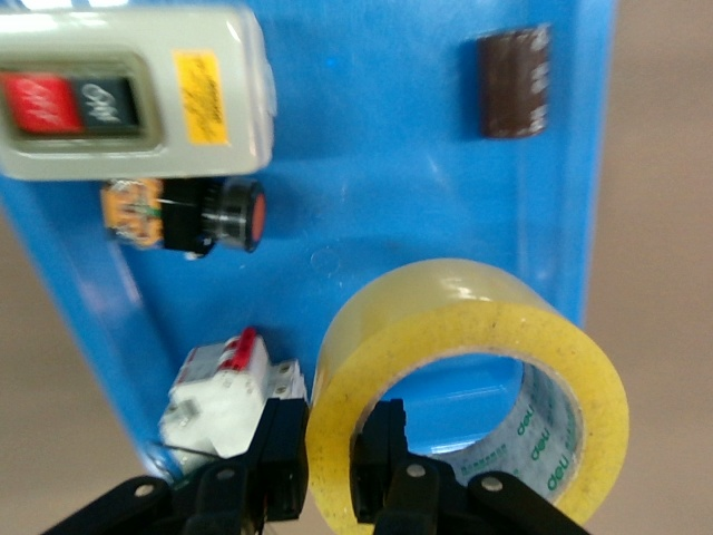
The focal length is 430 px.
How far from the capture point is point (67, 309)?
212 mm

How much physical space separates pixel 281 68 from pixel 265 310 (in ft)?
0.43

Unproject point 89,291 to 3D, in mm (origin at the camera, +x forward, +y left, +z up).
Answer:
(213, 134, -9)

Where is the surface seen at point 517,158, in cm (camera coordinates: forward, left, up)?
(21.8, -8.0, 5.8)

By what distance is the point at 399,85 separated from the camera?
201mm

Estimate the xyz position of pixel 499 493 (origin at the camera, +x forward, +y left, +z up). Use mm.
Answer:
(93, -30, -48)

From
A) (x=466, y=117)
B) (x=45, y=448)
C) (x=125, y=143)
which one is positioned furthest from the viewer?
(x=45, y=448)

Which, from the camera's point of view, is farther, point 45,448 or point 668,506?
point 668,506

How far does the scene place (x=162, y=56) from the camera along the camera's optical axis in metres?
0.14

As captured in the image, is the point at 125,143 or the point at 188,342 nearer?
the point at 125,143

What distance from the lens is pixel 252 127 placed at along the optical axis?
16.0 centimetres

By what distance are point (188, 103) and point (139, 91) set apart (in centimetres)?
1.6

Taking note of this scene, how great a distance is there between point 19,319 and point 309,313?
16.8cm

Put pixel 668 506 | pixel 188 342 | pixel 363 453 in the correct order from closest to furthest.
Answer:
pixel 363 453 < pixel 188 342 < pixel 668 506

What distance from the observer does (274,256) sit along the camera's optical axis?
0.784ft

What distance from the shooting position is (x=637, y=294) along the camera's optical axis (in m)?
0.26

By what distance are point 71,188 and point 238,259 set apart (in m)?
0.08

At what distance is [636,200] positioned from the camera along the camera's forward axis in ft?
0.77

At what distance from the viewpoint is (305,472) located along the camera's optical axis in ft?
0.39

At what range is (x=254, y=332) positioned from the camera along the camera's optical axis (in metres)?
0.26

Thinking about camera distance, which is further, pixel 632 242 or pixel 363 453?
pixel 632 242

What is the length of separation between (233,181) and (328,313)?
9.7cm

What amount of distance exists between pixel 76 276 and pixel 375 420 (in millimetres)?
166
